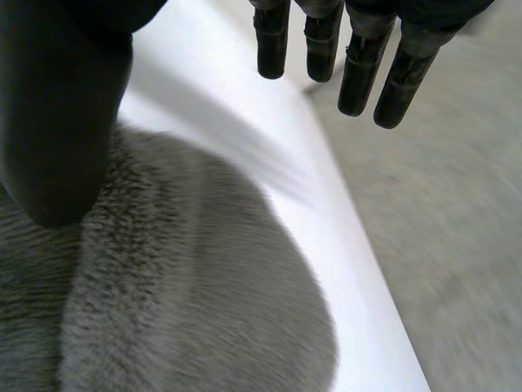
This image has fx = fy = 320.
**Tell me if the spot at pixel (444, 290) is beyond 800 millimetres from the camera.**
no

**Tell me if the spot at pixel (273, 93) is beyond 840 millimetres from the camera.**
no

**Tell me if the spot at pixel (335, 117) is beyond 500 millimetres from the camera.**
yes

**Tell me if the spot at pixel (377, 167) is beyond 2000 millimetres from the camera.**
no

